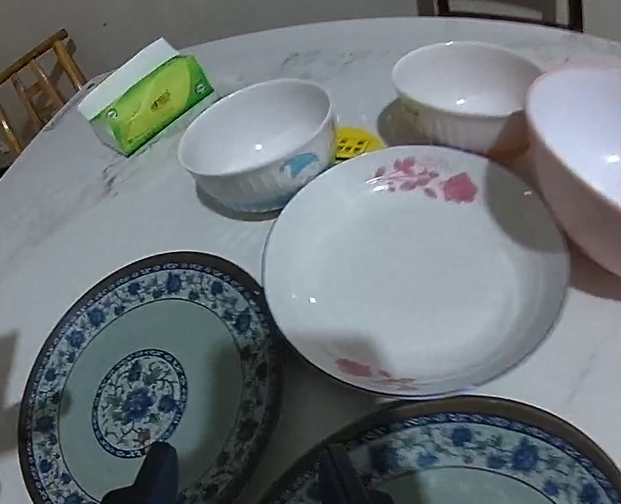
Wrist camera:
Q: Please tell me the depth of the point at (x=28, y=412) as seen from the camera. In centimeters, please.
A: 23.2
Q: is the point at (x=179, y=195) nearer to camera compared to the point at (x=298, y=195)
A: No.
Q: How far is the point at (x=179, y=195) located from the point at (x=170, y=141) in centimeters?
A: 11.1
Q: What distance is the point at (x=601, y=273) from the camera at in centimeters?
A: 21.7
Q: I need the depth offset of the point at (x=170, y=141) relative to the point at (x=476, y=195), please. In centimeters, please.
A: 18.0
